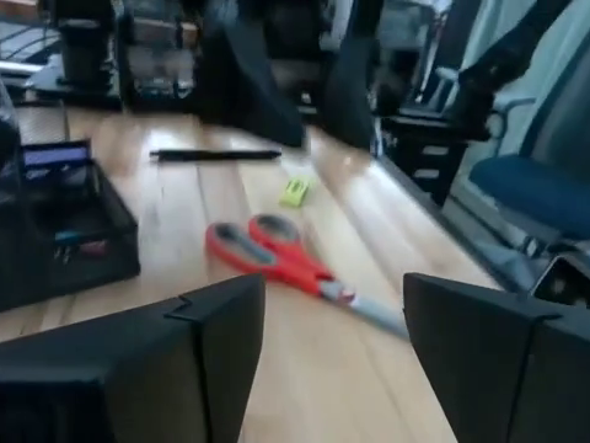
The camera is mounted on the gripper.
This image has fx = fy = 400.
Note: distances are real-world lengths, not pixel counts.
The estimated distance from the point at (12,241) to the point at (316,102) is 0.181m.
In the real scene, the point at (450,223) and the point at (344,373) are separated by 0.238m, point to point.
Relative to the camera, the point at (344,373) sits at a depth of 0.222m.
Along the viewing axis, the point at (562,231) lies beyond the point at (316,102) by 1.243m.
